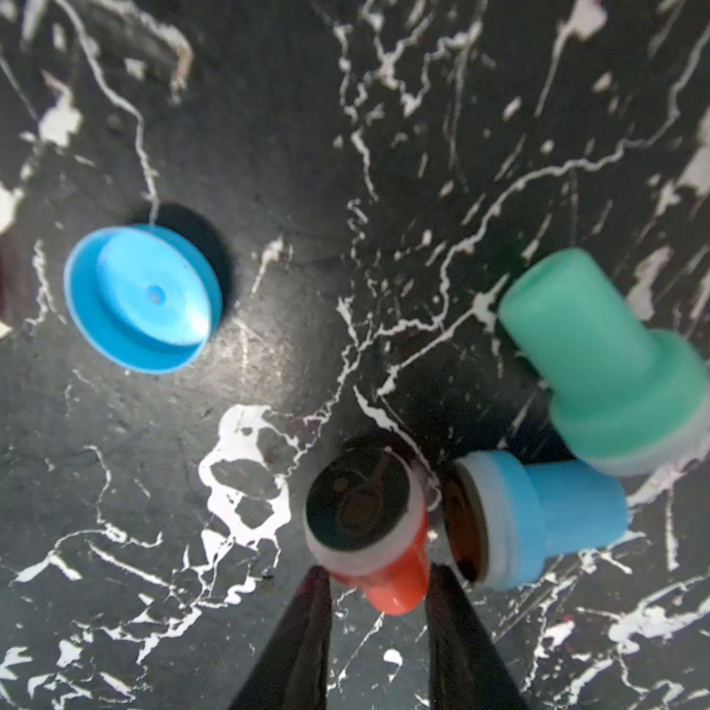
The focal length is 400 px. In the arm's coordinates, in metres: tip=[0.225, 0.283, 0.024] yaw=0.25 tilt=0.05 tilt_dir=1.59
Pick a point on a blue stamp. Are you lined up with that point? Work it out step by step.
Blue stamp: at (538, 516)
Where the gripper would land: (384, 586)
Gap right in the picture ≈ 0.030 m
Gap up in the picture ≈ 0.026 m
Picture right, in the arm's axes = (cos(yaw), sin(yaw)) = (cos(0.25), sin(0.25)) = (0.969, 0.247)
Picture up, in the arm's axes = (-sin(yaw), cos(yaw)) = (-0.247, 0.969)
Move = gap right × picture right + gap up × picture up = 0.030 × (0.969, 0.247) + 0.026 × (-0.247, 0.969) = (0.023, 0.033) m
Target = tip + move = (0.225, 0.283) + (0.023, 0.033) = (0.248, 0.316) m
Length of the move = √(0.023² + 0.033²) = 0.040 m
Lined up (within 0.02 m)? 0.040 ≥ 0.02, so no
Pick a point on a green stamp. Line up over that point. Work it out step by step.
Green stamp: at (604, 362)
Where the gripper would land: (384, 586)
Gap right in the picture ≈ 0.036 m
Gap up in the picture ≈ 0.057 m
Picture right, in the arm's axes = (cos(yaw), sin(yaw)) = (cos(0.25), sin(0.25)) = (0.969, 0.247)
Picture up, in the arm's axes = (-sin(yaw), cos(yaw)) = (-0.247, 0.969)
Move = gap right × picture right + gap up × picture up = 0.036 × (0.969, 0.247) + 0.057 × (-0.247, 0.969) = (0.021, 0.064) m
Target = tip + move = (0.225, 0.283) + (0.021, 0.064) = (0.246, 0.347) m
Length of the move = √(0.021² + 0.064²) = 0.067 m
Already lined up (within 0.02 m)? 0.067 ≥ 0.02, so no
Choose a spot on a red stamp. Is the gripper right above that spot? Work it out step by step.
Red stamp: at (365, 534)
Where the gripper would land: (384, 586)
Gap right in the picture ≈ -0.004 m
Gap up in the picture ≈ 0.024 m
Picture right, in the arm's axes = (cos(yaw), sin(yaw)) = (cos(0.25), sin(0.25)) = (0.969, 0.247)
Picture up, in the arm's axes = (-sin(yaw), cos(yaw)) = (-0.247, 0.969)
Move = gap right × picture right + gap up × picture up = -0.004 × (0.969, 0.247) + 0.024 × (-0.247, 0.969) = (-0.010, 0.022) m
Target = tip + move = (0.225, 0.283) + (-0.010, 0.022) = (0.215, 0.305) m
Length of the move = √((-0.010)² + 0.022²) = 0.024 m
Lined up (within 0.02 m)? 0.024 ≥ 0.02, so no
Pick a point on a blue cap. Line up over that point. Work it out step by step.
Blue cap: at (145, 297)
Where the gripper would land: (384, 586)
Gap right in the picture ≈ -0.048 m
Gap up in the picture ≈ 0.063 m
Picture right, in the arm's axes = (cos(yaw), sin(yaw)) = (cos(0.25), sin(0.25)) = (0.969, 0.247)
Picture up, in the arm's axes = (-sin(yaw), cos(yaw)) = (-0.247, 0.969)
Move = gap right × picture right + gap up × picture up = -0.048 × (0.969, 0.247) + 0.063 × (-0.247, 0.969) = (-0.062, 0.049) m
Target = tip + move = (0.225, 0.283) + (-0.062, 0.049) = (0.163, 0.332) m
Length of the move = √((-0.062)² + 0.049²) = 0.079 m
Already lined up (within 0.02 m)? 0.079 ≥ 0.02, so no
